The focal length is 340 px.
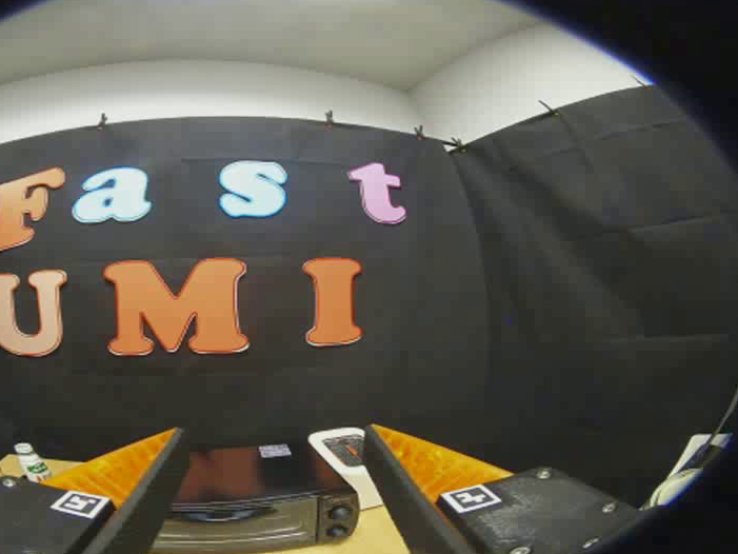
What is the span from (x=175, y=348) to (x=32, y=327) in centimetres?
45.5

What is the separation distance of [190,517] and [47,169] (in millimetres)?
1156

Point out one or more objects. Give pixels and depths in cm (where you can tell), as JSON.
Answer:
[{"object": "small bottle", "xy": [28, 462]}, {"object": "booth wall", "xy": [538, 321], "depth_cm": 105.4}, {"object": "toaster oven", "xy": [253, 510], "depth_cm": 36.9}]

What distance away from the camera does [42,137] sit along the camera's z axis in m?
0.67

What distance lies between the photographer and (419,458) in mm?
110

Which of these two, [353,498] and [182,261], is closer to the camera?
[353,498]

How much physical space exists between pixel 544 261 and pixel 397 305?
542 mm

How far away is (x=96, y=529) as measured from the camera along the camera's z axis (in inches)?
1.55

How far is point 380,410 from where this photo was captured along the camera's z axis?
3.225 feet

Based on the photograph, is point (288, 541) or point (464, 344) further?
point (464, 344)

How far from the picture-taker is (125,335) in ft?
2.37

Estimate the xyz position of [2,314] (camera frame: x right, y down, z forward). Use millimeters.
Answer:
(-1022, 86, 555)

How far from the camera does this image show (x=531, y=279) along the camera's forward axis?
1089mm

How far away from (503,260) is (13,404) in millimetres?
1697

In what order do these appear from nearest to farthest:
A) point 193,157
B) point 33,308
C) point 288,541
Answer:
1. point 288,541
2. point 33,308
3. point 193,157

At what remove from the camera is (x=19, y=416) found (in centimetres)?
52.0

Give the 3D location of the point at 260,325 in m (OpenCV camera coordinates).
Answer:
(-0.287, 0.149, 0.879)

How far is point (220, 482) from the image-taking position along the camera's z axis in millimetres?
436
